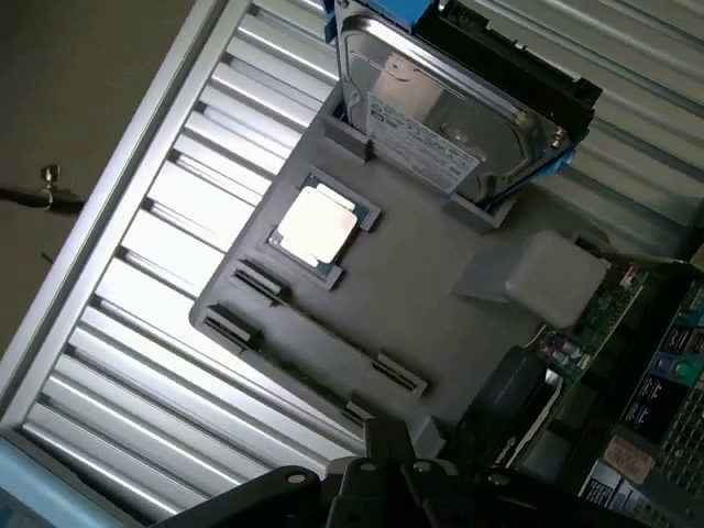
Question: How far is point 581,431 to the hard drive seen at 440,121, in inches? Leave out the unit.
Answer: 9.1

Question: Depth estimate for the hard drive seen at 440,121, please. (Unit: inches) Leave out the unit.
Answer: 7.3

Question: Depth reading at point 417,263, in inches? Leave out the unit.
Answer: 11.6

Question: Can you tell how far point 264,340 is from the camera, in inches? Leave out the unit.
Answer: 11.8

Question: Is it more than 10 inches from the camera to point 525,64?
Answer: No

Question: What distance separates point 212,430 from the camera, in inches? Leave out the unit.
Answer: 12.1

